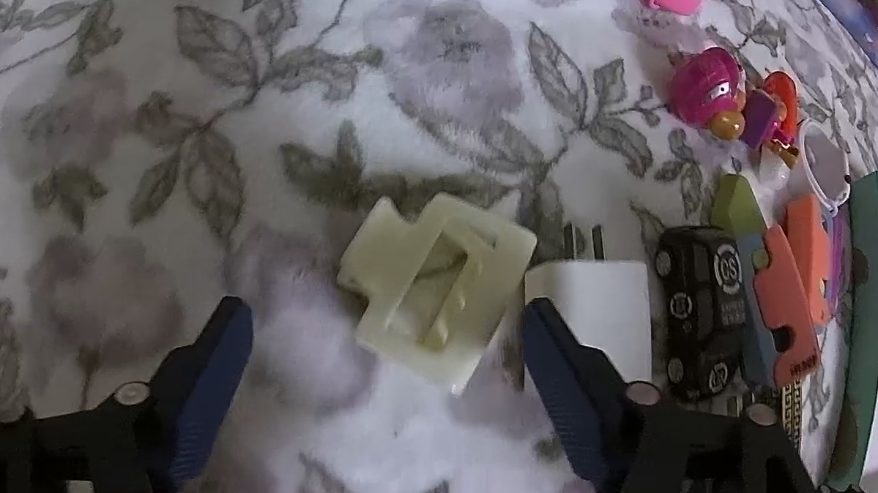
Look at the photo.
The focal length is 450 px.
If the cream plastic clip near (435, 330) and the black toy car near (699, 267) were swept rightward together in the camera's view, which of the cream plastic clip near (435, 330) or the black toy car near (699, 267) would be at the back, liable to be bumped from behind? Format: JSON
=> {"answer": "the cream plastic clip"}
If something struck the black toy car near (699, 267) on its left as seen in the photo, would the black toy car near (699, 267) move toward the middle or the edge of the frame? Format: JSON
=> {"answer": "the edge"}
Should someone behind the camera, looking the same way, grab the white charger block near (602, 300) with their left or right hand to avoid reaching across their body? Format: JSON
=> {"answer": "right"}
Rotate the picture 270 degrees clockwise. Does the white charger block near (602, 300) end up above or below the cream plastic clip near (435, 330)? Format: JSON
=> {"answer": "above"}
